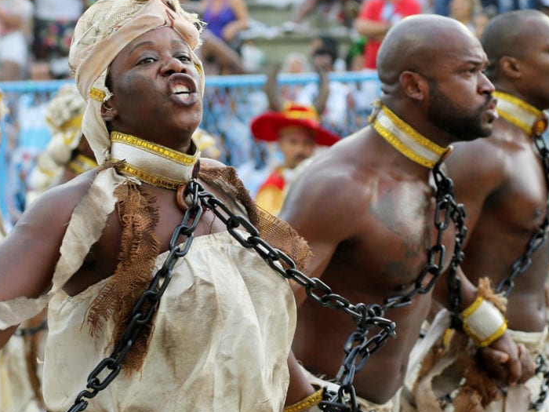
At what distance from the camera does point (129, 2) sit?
364 centimetres

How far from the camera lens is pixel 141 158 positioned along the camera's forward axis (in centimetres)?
356

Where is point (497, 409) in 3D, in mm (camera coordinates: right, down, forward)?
(987, 899, 5664)

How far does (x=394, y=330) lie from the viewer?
4529 millimetres

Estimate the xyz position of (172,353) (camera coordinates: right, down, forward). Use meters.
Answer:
(-0.28, 0.40, 3.44)

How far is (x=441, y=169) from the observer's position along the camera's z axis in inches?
196

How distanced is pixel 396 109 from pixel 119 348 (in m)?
1.89

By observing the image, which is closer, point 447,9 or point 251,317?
point 251,317

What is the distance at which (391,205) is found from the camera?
469 cm

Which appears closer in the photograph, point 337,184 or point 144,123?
point 144,123

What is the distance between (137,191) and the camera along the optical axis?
350 cm

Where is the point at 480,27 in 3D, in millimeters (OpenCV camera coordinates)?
(1736, -1508, 10834)

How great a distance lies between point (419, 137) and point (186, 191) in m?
1.46

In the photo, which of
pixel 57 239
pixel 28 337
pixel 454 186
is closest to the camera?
pixel 57 239

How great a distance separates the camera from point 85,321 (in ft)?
11.2

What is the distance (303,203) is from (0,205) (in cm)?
715

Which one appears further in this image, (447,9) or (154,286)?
(447,9)

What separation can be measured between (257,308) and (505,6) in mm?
9186

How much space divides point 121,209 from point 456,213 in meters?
1.78

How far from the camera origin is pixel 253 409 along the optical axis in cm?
354

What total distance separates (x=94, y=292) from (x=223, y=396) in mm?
450

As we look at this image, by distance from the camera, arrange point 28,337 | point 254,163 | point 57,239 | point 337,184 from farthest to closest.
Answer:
1. point 254,163
2. point 28,337
3. point 337,184
4. point 57,239

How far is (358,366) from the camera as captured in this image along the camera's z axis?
4287mm
